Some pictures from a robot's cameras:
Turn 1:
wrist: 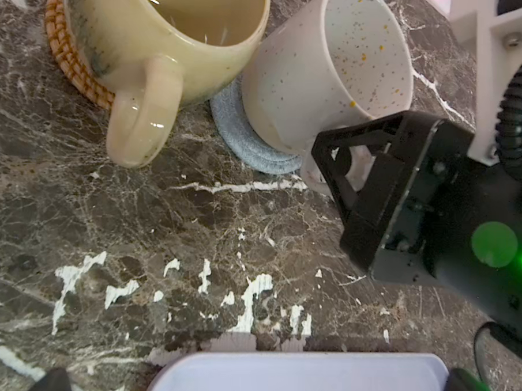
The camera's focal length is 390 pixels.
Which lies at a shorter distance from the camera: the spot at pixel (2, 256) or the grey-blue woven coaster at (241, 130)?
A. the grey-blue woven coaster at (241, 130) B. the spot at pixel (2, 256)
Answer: B. the spot at pixel (2, 256)
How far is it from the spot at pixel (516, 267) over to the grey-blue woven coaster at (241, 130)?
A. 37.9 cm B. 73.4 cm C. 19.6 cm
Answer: C. 19.6 cm
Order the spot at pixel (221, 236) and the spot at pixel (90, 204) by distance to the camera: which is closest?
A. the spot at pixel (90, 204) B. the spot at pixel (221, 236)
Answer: A. the spot at pixel (90, 204)
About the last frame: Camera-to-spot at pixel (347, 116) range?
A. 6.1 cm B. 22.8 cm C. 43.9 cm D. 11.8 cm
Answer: B. 22.8 cm
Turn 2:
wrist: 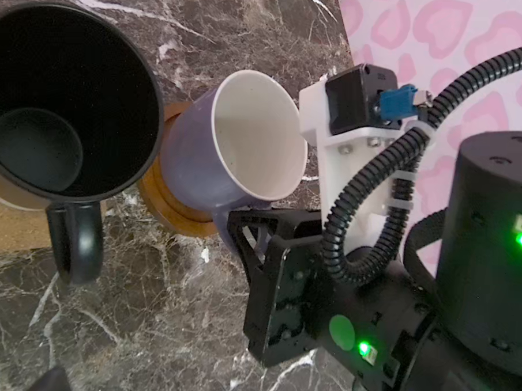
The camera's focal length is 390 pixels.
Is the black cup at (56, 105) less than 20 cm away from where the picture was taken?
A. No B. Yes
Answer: A. No
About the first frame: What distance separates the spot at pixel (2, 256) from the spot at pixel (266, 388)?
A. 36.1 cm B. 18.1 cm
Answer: B. 18.1 cm
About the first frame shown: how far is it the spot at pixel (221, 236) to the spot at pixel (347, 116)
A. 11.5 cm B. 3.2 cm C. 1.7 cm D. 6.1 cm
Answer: A. 11.5 cm
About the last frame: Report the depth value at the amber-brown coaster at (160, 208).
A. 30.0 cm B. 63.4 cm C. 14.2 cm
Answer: A. 30.0 cm
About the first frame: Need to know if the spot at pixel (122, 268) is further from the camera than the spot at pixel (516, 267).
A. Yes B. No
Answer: A. Yes
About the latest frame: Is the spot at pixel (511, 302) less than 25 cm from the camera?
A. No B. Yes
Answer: B. Yes
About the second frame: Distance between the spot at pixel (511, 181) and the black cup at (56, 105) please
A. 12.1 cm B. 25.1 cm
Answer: B. 25.1 cm
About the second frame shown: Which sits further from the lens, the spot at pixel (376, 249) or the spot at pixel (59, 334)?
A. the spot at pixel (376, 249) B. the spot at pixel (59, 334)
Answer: B. the spot at pixel (59, 334)
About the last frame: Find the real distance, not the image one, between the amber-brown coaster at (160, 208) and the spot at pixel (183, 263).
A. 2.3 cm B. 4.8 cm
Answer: B. 4.8 cm
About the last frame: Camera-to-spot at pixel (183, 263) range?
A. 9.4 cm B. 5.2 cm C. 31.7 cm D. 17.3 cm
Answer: C. 31.7 cm
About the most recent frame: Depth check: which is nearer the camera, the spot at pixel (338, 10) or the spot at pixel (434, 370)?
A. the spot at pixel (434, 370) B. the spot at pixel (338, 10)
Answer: A. the spot at pixel (434, 370)
